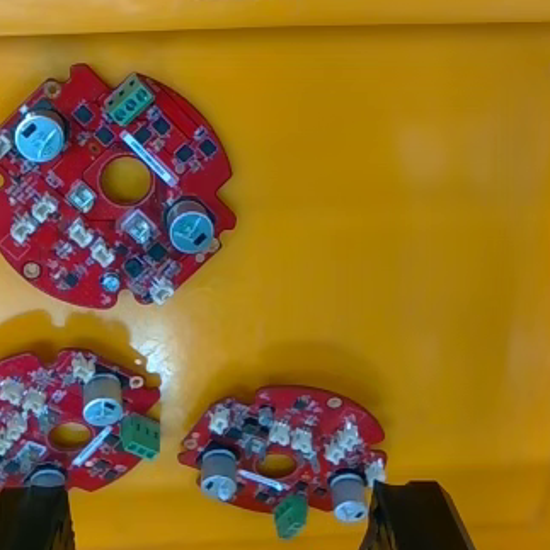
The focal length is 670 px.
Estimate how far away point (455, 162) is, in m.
0.263
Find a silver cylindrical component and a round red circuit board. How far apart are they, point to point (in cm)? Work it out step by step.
Silver cylindrical component: pixel (217, 472), depth ≈ 29.8 cm
Round red circuit board: pixel (11, 419), depth ≈ 28.7 cm
Difference in the image plane ≈ 9.3 cm
Depth difference = 29.8 − 28.7 = 1.1 cm
Total distance = √(difference in the image plane² + depth difference²) = √(9.3² + 1.1²) = 9.4 cm
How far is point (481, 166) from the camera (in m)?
0.265
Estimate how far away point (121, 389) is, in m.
0.290
